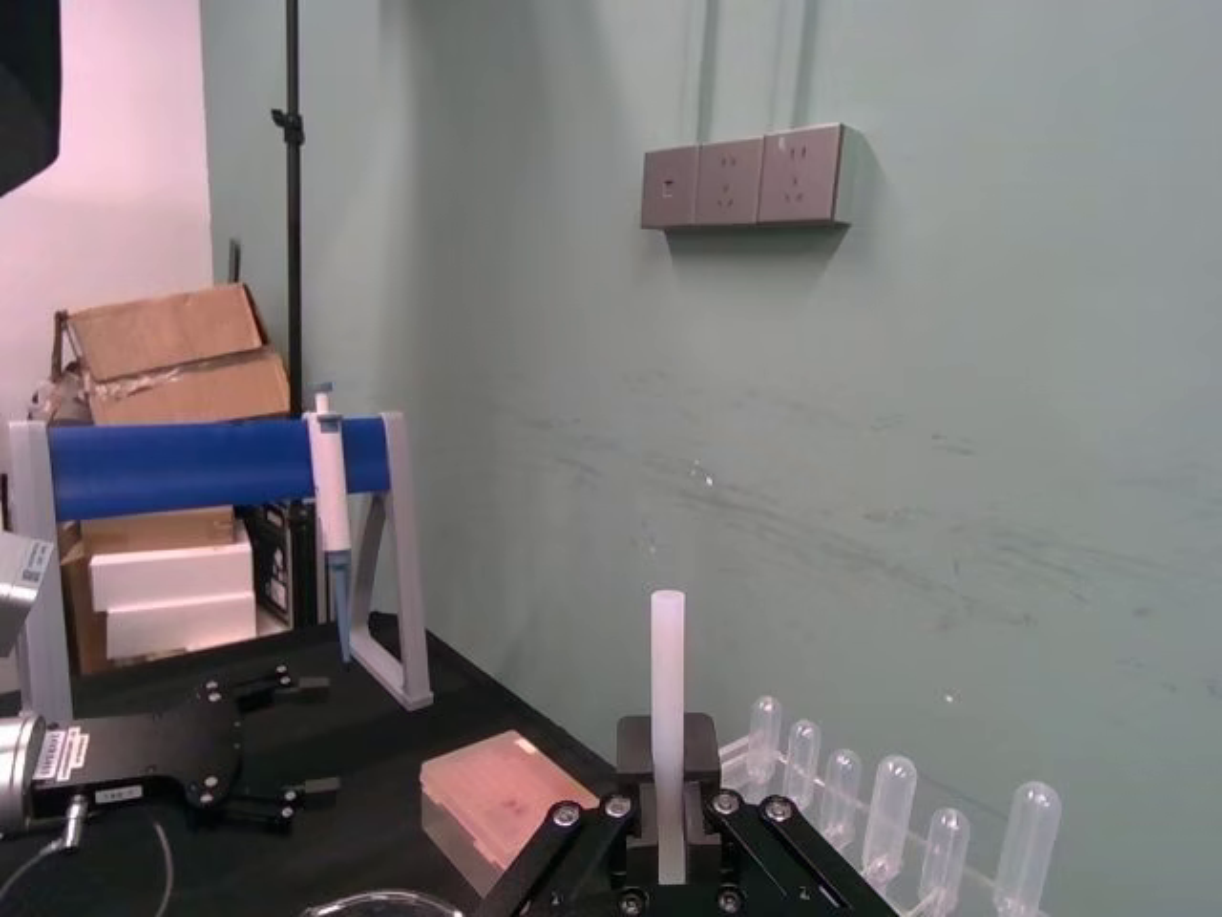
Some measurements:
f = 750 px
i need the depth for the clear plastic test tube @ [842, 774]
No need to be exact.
31 cm

